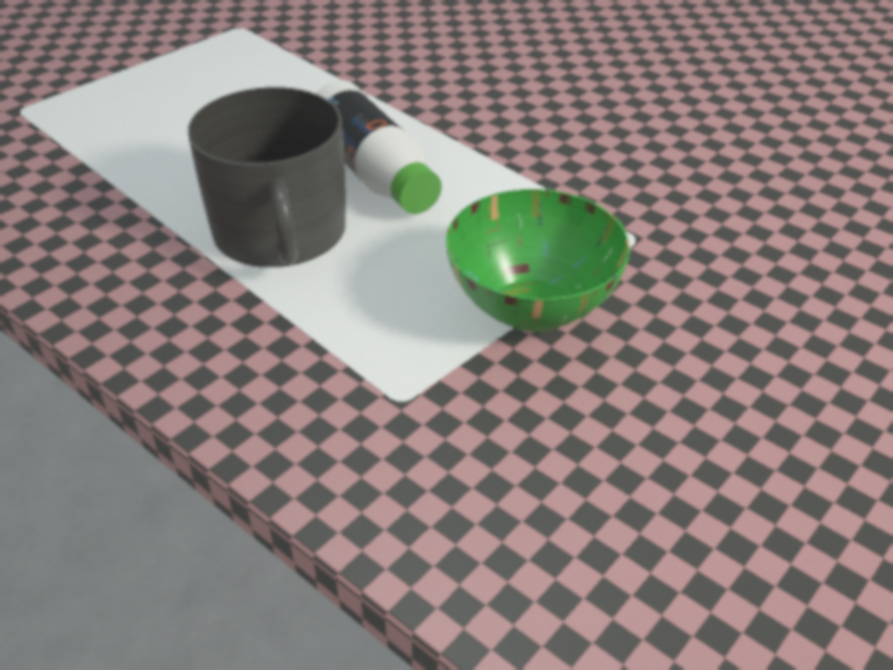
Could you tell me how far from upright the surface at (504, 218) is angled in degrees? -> 23 deg
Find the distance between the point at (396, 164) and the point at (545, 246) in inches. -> 4 in
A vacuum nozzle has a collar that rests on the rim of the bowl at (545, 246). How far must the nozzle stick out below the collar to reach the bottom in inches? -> 2 in
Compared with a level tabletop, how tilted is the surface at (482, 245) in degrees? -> 58 deg
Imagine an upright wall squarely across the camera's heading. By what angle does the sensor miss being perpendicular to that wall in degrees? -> 48 deg
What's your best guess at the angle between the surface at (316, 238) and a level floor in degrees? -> 87 deg
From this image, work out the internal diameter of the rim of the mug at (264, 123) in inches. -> 3 in
